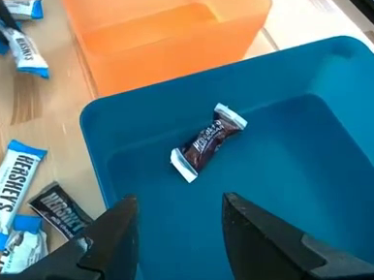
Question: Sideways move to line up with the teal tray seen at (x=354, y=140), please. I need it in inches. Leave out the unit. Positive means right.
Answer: 7.0

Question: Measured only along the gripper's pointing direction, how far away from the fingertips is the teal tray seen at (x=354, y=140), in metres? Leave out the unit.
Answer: 0.193

